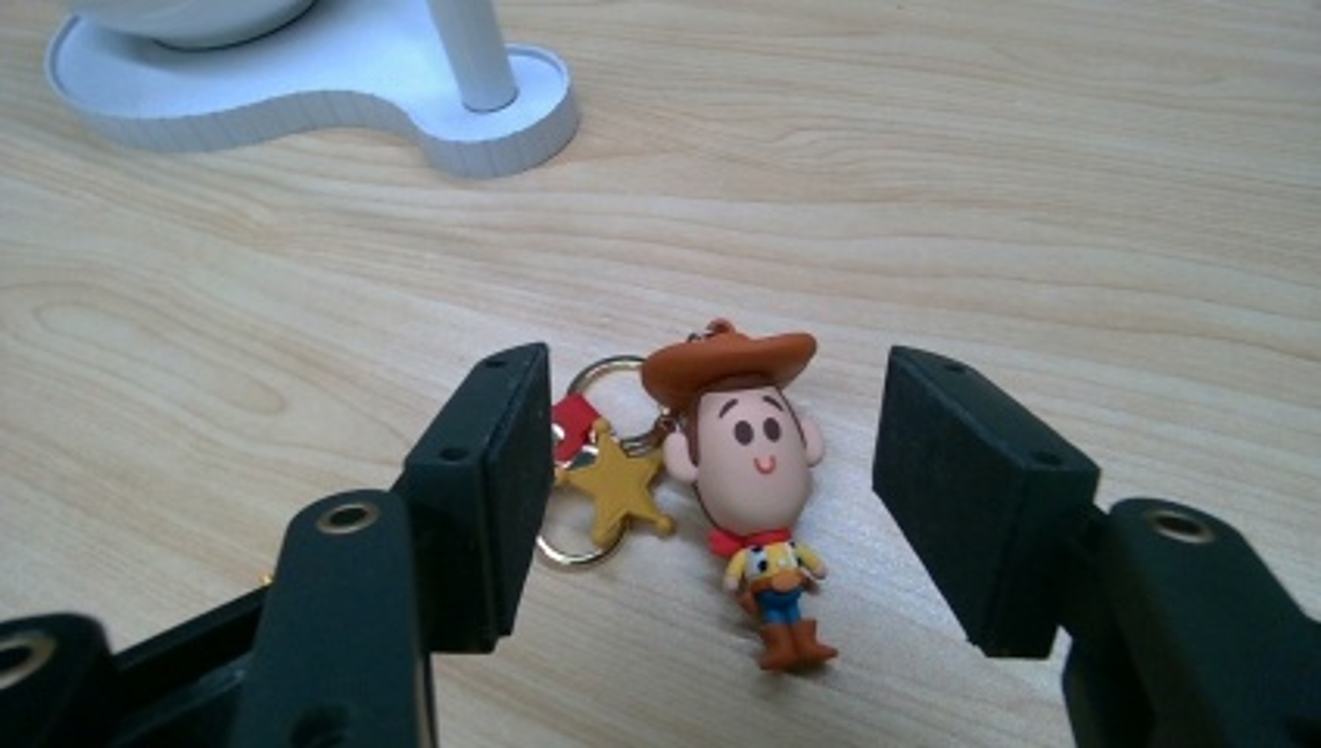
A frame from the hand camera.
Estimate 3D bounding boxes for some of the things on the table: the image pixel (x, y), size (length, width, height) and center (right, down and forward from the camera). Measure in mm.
cowboy figure keychain: [736, 437]; [67, 36, 31]; [21, 25, 144] mm

